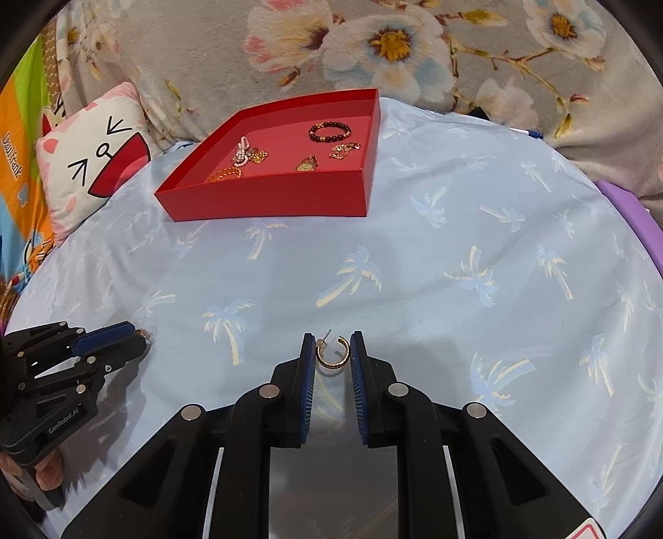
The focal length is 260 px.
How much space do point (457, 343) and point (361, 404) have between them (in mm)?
84

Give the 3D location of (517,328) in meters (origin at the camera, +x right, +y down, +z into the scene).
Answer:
(0.118, 0.032, 0.132)

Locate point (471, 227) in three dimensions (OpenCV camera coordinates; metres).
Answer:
(0.120, -0.044, 0.198)

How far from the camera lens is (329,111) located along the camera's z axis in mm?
345

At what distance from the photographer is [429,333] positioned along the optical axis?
14.1 cm

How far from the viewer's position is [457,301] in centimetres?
15.2

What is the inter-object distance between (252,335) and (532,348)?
181 millimetres

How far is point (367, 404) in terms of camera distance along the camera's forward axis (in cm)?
7.6

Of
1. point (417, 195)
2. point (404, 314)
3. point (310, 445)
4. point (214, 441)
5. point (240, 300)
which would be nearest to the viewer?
point (214, 441)

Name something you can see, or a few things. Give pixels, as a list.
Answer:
- matching gold hoop earring (332,366)
- cat-face cushion (95,158)
- bright printed cushion (21,166)

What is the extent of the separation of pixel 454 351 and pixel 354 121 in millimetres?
348

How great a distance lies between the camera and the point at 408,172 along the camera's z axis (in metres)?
0.256

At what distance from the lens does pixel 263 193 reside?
0.213m

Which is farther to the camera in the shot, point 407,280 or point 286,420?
point 407,280

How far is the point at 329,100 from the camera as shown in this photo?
328mm

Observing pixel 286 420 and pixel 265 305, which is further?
pixel 265 305

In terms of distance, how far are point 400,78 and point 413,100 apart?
5.0 cm

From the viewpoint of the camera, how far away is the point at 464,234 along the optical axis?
0.633 ft
